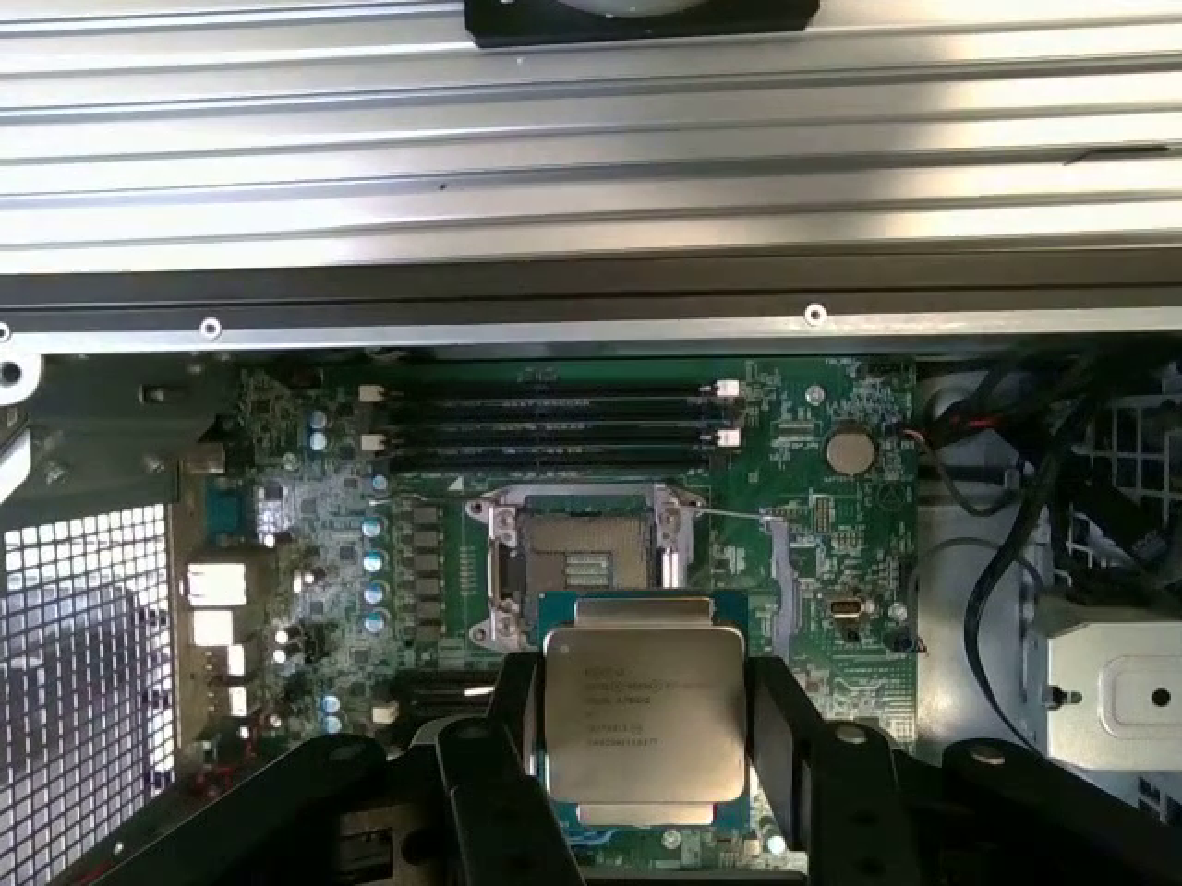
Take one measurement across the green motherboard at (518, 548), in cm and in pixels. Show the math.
Actual size: about 28.2 cm
Edge pixels: (275, 548), (914, 550)
Size in the image = sqrt((914 - 275)^2 + (550 - 548)^2) = 639 px
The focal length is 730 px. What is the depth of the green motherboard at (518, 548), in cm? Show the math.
Depth = focal length * actual size / size in the image = 730 * 28.2 / 639 = 32.2 cm
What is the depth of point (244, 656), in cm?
31.1
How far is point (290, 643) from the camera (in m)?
0.319
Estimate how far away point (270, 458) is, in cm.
32.3
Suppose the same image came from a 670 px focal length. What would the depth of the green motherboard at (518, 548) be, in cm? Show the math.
Depth = focal length * actual size / size in the image = 670 * 28.2 / 639 = 29.6 cm
